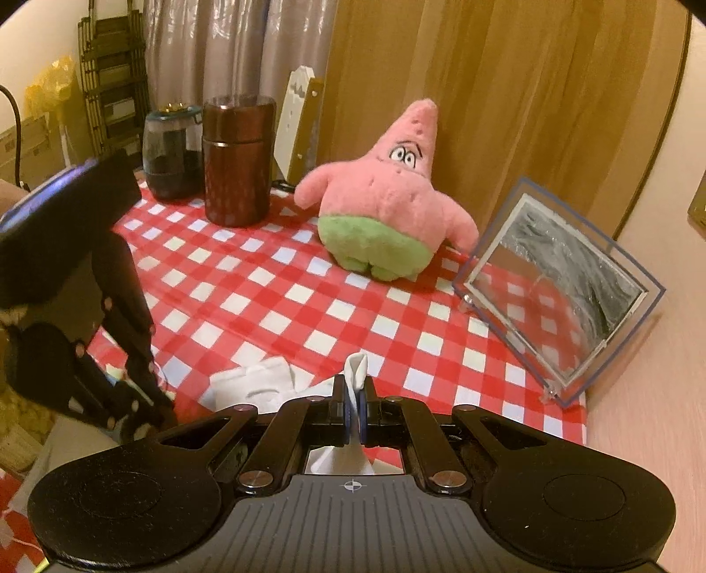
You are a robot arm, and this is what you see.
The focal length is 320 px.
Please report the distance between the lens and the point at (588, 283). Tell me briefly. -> About 11.1 inches from the camera.
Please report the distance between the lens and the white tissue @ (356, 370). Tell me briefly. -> About 5.3 inches from the camera.
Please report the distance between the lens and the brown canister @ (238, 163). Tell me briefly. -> About 16.2 inches from the camera.
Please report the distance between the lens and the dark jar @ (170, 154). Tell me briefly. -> About 18.1 inches from the camera.
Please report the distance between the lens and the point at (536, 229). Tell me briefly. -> About 12.9 inches from the camera.
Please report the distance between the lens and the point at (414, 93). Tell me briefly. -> About 15.3 inches from the camera.
